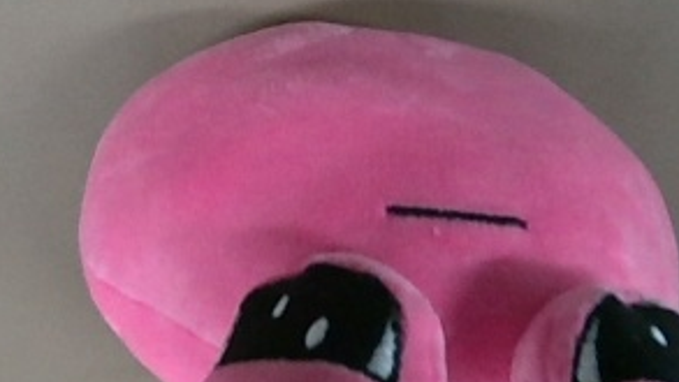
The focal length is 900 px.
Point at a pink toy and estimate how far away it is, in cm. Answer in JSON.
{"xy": [378, 248], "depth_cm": 21.5}
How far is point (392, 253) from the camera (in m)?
0.215
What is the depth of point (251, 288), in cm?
22.1
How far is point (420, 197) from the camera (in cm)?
22.2
